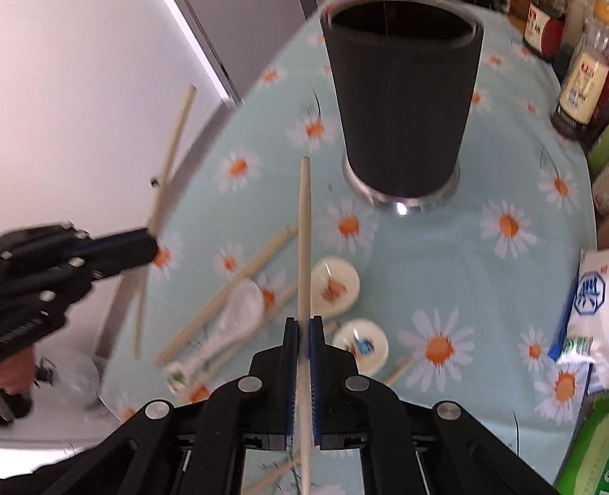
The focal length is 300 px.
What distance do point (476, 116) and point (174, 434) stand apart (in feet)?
1.275

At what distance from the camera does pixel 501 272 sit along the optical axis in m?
0.217

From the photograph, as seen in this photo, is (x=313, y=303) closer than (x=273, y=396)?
No

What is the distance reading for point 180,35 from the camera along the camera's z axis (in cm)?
121.1

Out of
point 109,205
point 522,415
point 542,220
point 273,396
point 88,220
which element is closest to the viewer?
point 273,396

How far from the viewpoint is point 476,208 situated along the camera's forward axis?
24.5cm

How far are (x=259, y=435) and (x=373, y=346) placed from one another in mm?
166

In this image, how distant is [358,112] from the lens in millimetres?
186

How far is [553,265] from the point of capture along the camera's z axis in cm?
20.3

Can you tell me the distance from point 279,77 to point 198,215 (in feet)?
0.801

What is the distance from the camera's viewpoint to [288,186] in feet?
0.987

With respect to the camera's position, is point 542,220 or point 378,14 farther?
point 542,220

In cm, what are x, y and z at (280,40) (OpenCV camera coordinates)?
(-11.5, -102.7, 121.0)

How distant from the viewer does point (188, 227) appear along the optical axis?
0.312 metres

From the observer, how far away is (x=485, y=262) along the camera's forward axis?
0.734 ft

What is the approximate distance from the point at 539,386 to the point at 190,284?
34.1cm

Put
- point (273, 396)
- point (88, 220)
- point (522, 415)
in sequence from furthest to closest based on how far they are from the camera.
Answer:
point (88, 220) > point (522, 415) > point (273, 396)

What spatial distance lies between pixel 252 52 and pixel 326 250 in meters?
1.524

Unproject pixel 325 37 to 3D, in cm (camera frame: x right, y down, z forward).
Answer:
(1.4, -13.5, 15.6)

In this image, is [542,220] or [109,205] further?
[109,205]

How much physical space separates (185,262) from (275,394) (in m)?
0.249

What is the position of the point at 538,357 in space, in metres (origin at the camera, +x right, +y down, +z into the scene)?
(0.199, 0.091, 0.179)

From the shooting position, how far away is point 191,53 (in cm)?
134.1
